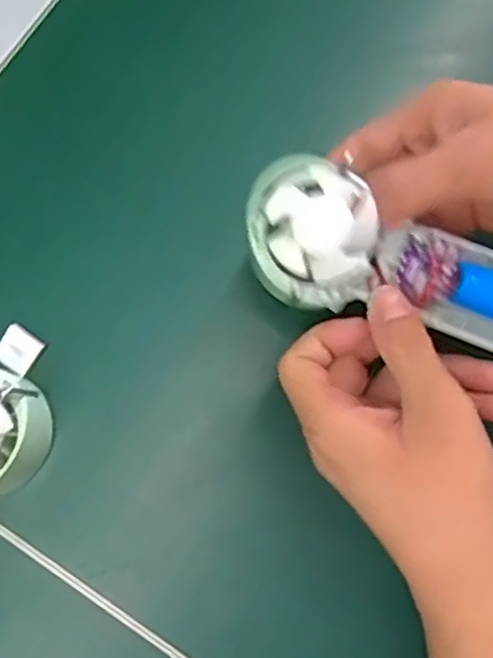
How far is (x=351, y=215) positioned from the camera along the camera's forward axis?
0.28 m

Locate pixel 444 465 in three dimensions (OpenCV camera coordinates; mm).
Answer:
(78, 53, 264)

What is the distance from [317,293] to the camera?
297 millimetres

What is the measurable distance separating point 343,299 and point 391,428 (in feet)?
0.20

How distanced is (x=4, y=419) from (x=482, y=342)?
0.22 m

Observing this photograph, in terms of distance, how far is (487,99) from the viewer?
0.929ft

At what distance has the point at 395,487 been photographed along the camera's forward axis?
0.892ft

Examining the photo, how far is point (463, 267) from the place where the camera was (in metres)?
0.29

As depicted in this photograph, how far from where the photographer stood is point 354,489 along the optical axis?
281 mm

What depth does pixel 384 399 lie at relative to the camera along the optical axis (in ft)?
1.02

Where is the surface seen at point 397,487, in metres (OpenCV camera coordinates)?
(0.061, 0.063, 0.272)

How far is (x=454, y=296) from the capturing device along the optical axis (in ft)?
0.97

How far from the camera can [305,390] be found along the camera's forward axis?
0.29 metres

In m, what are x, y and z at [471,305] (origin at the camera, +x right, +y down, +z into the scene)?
(0.100, -0.011, 0.295)

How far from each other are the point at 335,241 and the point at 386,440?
0.09m
